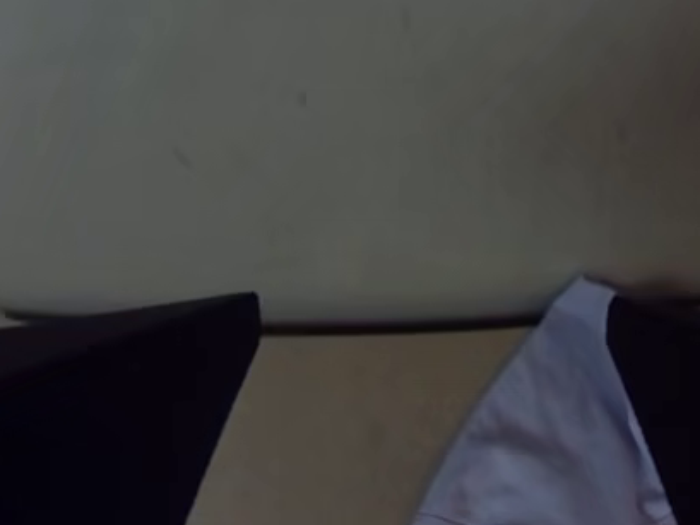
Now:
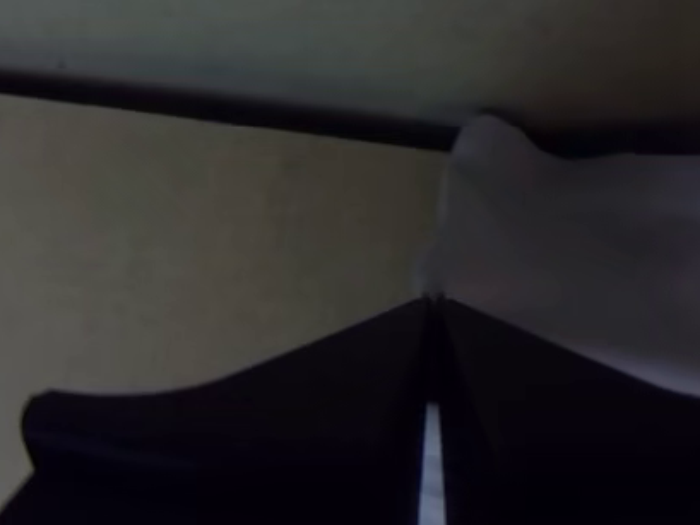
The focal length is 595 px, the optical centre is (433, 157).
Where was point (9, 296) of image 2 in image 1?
hidden
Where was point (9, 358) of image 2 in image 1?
hidden
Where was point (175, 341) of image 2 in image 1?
[242, 450]
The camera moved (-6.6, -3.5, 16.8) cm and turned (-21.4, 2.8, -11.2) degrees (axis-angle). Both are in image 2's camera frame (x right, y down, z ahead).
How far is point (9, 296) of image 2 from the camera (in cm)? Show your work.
Same point in image 1: hidden, so can't triangulate
Depth ≈ 17.1 cm
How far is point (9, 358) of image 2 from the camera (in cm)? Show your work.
Same point in image 1: hidden, so can't triangulate
Depth ≈ 16.2 cm
